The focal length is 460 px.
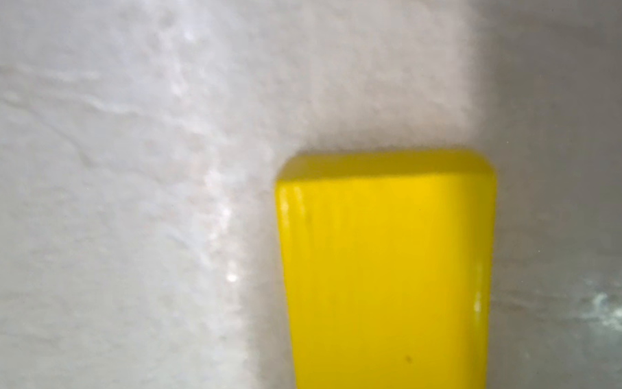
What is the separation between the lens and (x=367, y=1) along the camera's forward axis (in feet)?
0.22

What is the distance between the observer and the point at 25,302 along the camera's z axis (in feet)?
0.29

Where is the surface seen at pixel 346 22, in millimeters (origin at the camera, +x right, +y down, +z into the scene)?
(6, -23, 69)

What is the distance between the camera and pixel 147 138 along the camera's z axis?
0.255ft

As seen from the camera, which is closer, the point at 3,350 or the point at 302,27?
the point at 302,27

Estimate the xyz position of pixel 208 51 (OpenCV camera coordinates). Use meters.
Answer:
(-0.014, -0.019, 0.073)

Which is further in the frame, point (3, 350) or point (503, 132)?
point (3, 350)

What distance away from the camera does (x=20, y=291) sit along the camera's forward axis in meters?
0.09

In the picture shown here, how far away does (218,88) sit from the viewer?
0.243ft

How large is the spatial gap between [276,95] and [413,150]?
0.073 feet

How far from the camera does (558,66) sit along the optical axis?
2.60 inches

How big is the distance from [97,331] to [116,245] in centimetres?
1.7

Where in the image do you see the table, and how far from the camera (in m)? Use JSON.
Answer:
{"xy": [29, 116], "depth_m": 0.079}

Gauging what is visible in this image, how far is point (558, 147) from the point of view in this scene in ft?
0.23

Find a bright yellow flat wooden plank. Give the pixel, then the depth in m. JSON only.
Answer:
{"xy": [384, 328], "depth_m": 0.070}

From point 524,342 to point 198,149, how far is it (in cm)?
6.4

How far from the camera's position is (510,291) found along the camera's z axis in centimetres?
7.6

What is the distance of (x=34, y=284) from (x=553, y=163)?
8.9 centimetres
